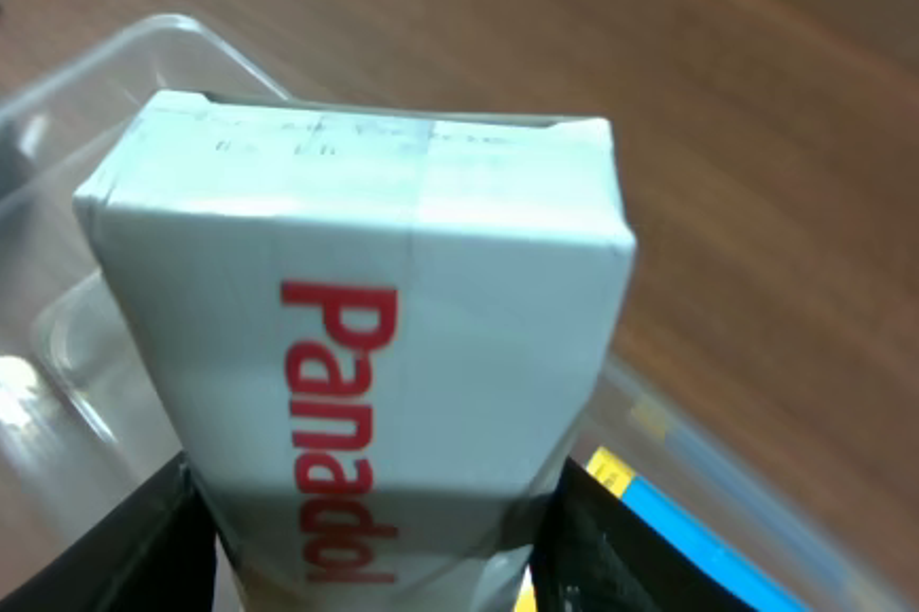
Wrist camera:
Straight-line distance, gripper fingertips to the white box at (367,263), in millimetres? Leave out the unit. 50
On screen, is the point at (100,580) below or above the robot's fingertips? below
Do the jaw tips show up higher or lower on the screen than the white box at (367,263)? lower
